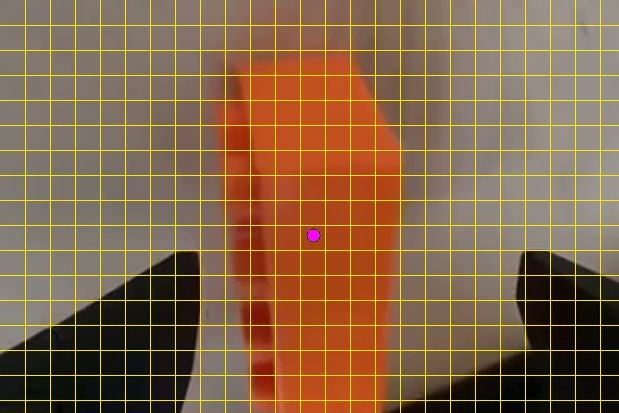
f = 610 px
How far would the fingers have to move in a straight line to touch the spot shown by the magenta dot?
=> About 1.1 inches
